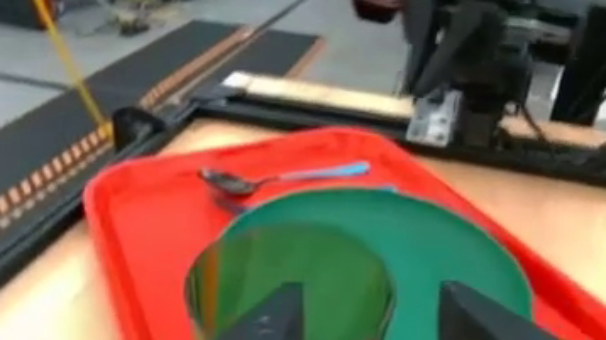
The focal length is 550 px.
Is distance camera to the point at (312,0) smaller than 34 ft? (Y/N) Answer: Y
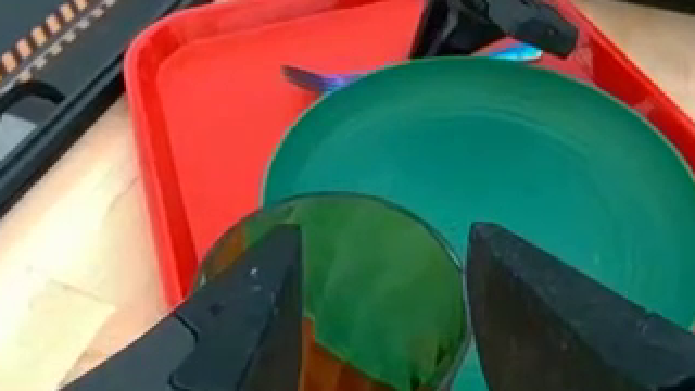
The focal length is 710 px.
Is distance camera to the point at (620,268) smaller than 1 ft? (Y/N) Answer: N
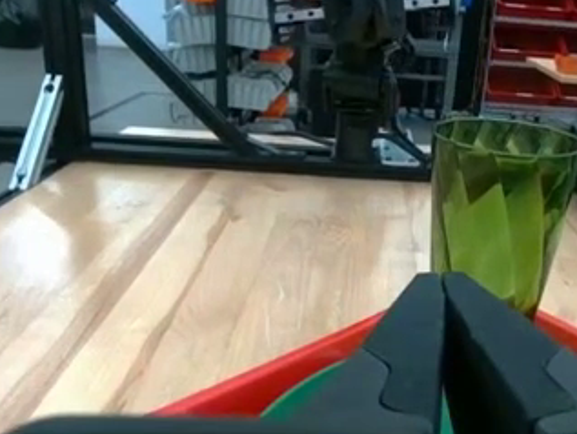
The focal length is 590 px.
Is distance camera to the point at (568,39) smaller than 5 ft? (Y/N) Answer: N
